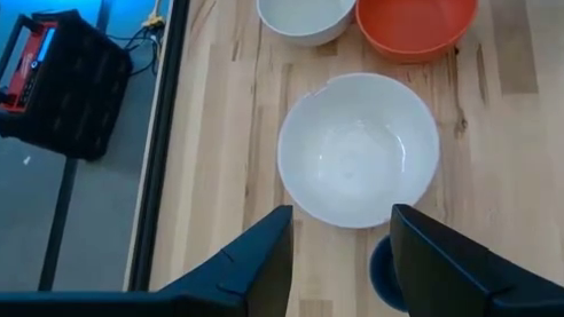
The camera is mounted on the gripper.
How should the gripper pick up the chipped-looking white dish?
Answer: Grip the rim gently, away from the chip
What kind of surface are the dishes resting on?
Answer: A light wooden tabletop
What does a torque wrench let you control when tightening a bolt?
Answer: How much turning force is applied
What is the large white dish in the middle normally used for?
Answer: Holding or serving food
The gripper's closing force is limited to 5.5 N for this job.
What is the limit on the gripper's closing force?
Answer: 5.5 N
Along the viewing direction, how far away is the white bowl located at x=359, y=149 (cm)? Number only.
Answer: 47.6
